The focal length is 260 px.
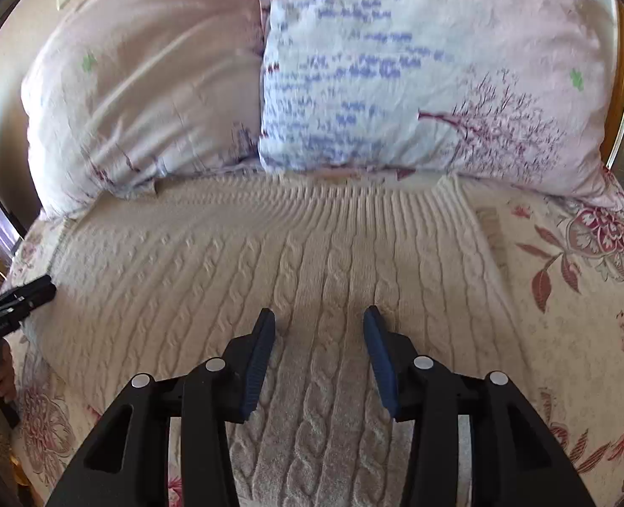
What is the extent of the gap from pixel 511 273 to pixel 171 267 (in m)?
0.23

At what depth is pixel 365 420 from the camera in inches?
3.65

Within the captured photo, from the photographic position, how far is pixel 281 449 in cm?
8.7

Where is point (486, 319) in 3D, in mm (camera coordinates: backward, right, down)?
(-110, 90, 34)

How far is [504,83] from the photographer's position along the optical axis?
4.91 inches

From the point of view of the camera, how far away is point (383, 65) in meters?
0.15

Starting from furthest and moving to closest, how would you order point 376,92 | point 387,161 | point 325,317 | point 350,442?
point 387,161 → point 376,92 → point 325,317 → point 350,442

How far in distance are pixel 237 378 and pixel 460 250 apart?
0.460 feet

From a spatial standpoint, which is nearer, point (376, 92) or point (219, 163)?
point (376, 92)

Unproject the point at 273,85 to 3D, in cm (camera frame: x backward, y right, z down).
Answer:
(-19.3, -3.5, -14.7)

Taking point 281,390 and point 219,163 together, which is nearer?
point 281,390

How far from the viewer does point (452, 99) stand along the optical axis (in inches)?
5.86

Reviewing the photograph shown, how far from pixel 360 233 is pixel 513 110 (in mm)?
161

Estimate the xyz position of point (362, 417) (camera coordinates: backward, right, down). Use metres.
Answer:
(-0.094, 0.021, 0.070)

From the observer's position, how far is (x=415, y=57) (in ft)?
0.46

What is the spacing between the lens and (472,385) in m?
0.06

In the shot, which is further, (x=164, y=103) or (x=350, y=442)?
(x=164, y=103)

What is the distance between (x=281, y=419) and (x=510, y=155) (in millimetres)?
240

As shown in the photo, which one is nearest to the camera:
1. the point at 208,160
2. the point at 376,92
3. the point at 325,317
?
the point at 325,317

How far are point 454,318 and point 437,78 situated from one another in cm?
16.6

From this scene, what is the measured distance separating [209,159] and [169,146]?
1.98 inches

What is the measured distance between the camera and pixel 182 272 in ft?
0.51

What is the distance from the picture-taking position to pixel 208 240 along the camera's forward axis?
174mm
